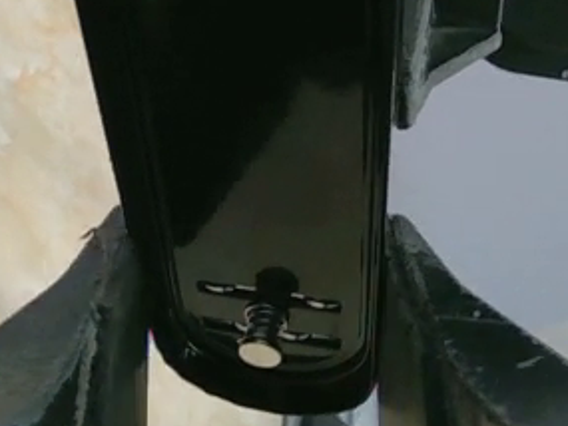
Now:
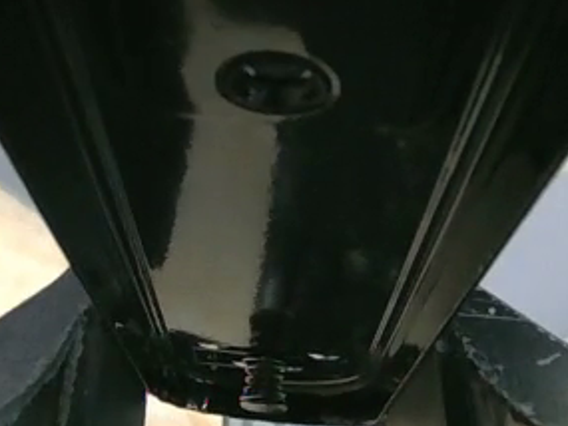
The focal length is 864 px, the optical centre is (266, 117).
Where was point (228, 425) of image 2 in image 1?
hidden
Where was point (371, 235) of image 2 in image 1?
moved
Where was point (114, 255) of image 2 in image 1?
on the gripper
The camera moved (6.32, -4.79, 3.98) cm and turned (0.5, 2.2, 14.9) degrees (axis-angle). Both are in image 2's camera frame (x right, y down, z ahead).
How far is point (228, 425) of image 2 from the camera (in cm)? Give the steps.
Match in image 1: hidden, so can't triangulate
Depth ≈ 56.5 cm
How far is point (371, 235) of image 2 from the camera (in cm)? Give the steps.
Match in image 1: it moved, so can't triangulate
Depth ≈ 7.6 cm
